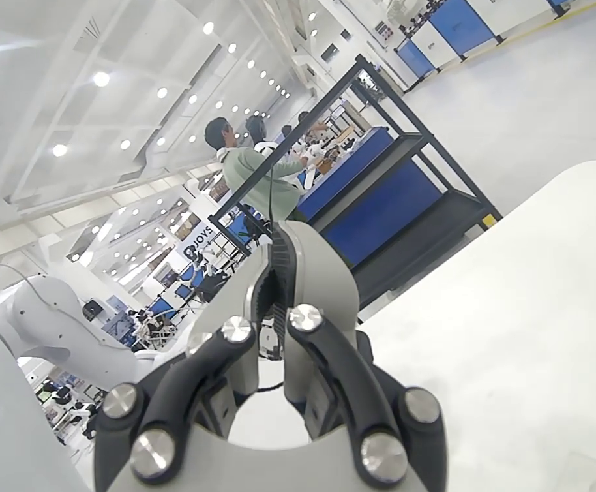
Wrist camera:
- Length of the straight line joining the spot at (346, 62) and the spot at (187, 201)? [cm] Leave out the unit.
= 388
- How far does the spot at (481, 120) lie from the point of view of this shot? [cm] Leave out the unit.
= 295
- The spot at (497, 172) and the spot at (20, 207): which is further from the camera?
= spot at (20, 207)
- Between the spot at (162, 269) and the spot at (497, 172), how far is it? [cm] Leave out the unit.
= 502
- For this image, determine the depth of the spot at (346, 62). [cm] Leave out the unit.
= 573
